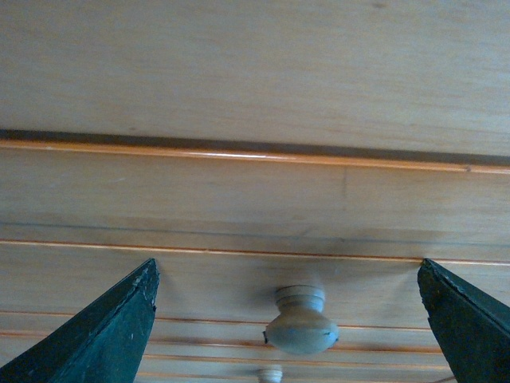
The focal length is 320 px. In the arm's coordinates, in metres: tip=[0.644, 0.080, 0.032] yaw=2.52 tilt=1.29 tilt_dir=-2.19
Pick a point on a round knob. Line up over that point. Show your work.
Round knob: at (300, 324)
Going straight down, the gripper lands at: (280, 266)
Gap right in the image ≈ 0.008 m
Gap up in the image ≈ -0.011 m
Image right, in the arm's axes = (cos(yaw), sin(yaw)) = (cos(2.52), sin(2.52)) = (-0.813, 0.582)
Image up, in the arm's axes = (-sin(yaw), cos(yaw)) = (-0.582, -0.813)
Move = gap right · image right + gap up · image up = 0.008 · (-0.813, 0.582) + (-0.011) · (-0.582, -0.813) = (0.000, 0.014) m
Goal = tip + move = (0.644, 0.080) + (0.000, 0.014) = (0.644, 0.094) m
Distance to move = √(0.000² + 0.014²) = 0.014 m
Lined up before the move (within 0.02 m)? 0.014 < 0.02, so yes
